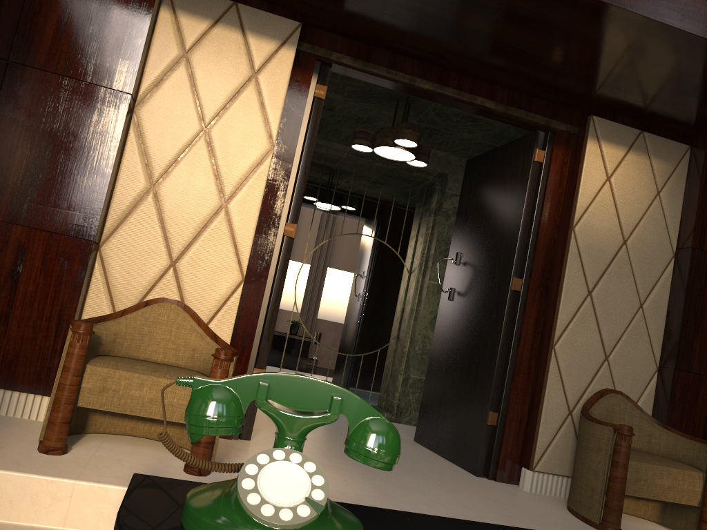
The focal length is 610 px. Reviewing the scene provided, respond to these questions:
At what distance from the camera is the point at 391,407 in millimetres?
4534

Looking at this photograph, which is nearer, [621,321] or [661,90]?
[661,90]

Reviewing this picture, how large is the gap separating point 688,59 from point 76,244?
2.56m

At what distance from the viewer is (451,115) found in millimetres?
3859

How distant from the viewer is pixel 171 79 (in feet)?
8.46

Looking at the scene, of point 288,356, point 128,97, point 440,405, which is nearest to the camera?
point 128,97

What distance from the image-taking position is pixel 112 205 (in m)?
2.49

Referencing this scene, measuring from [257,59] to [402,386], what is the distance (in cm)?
267

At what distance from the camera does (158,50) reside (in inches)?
101

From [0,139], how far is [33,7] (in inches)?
21.1

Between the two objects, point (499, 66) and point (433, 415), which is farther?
point (433, 415)

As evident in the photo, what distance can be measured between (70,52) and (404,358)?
3.02 meters

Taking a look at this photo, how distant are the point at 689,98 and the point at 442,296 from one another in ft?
5.55

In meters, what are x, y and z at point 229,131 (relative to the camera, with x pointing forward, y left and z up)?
(2.62, 0.53, 0.57)

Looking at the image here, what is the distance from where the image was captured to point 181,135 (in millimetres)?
2575

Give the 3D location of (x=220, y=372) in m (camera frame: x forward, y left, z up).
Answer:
(2.06, 0.45, -0.36)

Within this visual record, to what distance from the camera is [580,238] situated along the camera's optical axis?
9.84 ft

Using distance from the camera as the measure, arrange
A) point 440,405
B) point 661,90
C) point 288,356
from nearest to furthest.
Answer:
point 661,90 < point 440,405 < point 288,356

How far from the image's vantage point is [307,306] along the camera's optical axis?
4.60 m

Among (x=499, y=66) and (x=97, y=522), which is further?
(x=499, y=66)

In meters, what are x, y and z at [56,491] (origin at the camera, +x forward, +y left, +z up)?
(1.71, 0.83, -0.63)

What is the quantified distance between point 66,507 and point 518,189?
2.49 metres

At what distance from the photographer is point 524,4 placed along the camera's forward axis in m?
2.36
